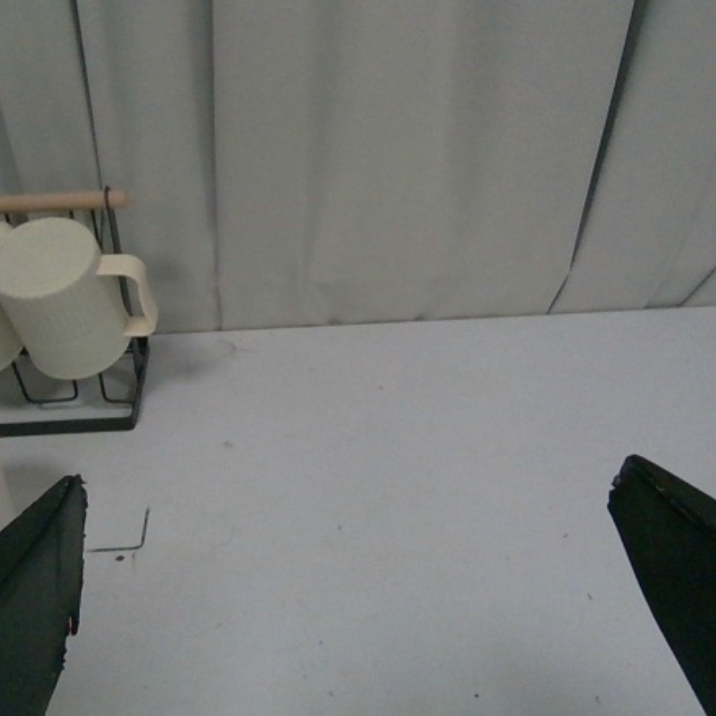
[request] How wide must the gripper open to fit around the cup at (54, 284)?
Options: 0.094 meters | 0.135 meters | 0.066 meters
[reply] 0.094 meters
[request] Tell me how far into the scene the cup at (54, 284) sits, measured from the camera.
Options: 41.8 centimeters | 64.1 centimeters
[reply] 41.8 centimeters
